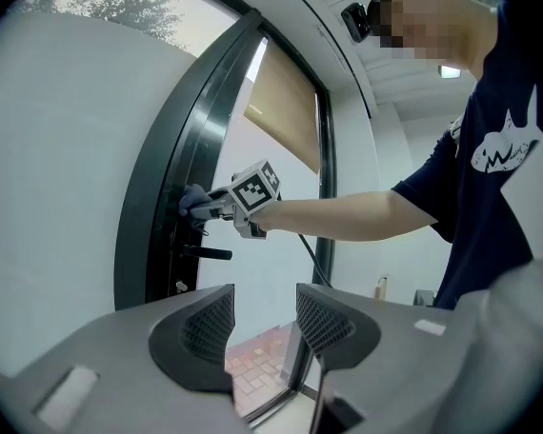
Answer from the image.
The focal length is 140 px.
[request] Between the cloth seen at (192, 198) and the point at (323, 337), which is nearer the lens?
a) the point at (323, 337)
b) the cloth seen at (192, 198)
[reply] a
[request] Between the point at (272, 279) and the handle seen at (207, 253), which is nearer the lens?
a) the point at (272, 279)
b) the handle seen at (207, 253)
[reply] b
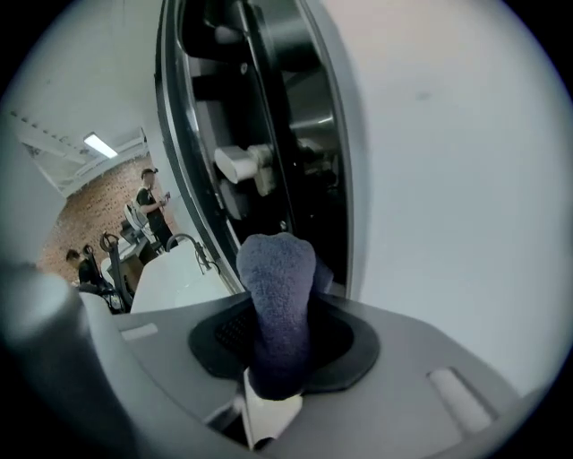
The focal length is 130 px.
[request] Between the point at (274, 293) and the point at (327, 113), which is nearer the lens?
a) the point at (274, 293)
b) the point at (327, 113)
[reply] b
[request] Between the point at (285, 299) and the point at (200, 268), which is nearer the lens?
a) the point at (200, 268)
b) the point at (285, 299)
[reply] b
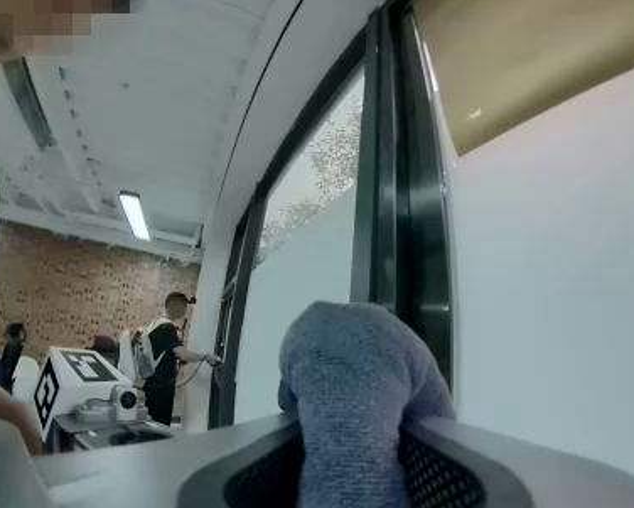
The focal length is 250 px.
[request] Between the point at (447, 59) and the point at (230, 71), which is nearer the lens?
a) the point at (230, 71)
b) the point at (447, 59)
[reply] b
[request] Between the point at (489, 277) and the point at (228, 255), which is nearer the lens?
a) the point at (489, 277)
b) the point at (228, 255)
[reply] a
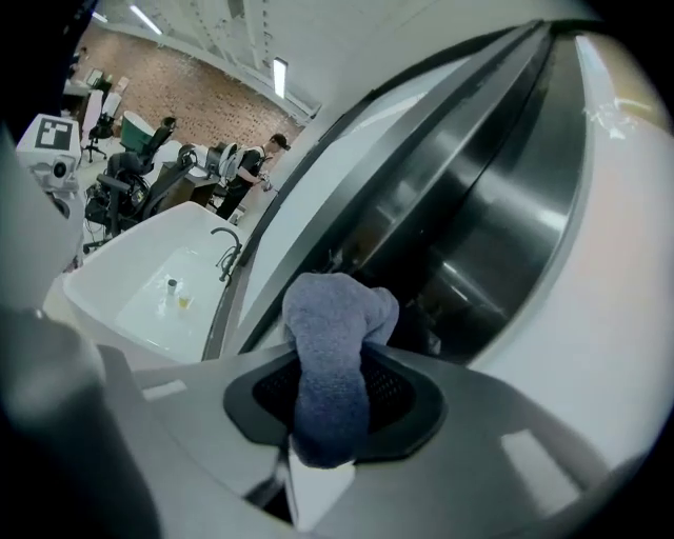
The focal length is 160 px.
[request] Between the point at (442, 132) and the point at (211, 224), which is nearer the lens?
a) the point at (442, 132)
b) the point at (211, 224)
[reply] a
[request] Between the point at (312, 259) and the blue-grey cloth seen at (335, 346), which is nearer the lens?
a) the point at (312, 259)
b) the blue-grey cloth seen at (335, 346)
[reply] b
